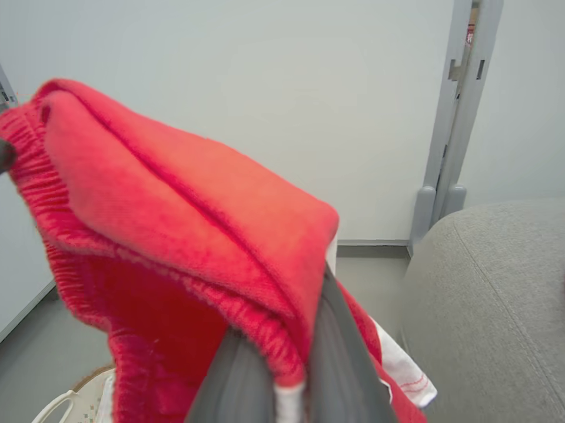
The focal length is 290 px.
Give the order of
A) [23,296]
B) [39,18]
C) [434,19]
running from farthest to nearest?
[23,296], [39,18], [434,19]

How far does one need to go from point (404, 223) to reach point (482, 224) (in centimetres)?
36.1

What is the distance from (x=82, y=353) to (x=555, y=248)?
86.6cm

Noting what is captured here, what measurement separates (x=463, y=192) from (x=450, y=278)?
0.392 metres

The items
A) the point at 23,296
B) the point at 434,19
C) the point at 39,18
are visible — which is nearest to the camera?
the point at 434,19

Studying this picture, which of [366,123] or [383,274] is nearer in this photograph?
[366,123]

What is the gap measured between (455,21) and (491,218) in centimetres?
37.4

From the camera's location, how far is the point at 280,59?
22.23 inches

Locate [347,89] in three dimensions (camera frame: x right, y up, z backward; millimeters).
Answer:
(132, 248, -580)

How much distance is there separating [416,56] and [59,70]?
74.7 cm

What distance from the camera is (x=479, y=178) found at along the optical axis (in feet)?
2.128

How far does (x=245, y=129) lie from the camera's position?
64.7cm

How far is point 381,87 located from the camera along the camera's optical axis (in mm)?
573

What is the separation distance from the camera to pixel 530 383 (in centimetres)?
22.6

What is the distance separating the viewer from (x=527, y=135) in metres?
0.585

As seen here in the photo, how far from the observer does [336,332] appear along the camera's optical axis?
0.064m

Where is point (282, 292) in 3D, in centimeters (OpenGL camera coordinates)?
(0.0, -1.9, -6.6)

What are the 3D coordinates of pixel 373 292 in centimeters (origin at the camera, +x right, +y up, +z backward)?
(22.6, -20.3, -71.6)

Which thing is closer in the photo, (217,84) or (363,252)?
(217,84)

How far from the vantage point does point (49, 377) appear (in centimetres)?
59.6

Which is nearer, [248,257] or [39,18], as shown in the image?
[248,257]

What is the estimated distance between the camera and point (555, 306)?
252 mm

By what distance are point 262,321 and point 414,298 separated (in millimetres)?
434
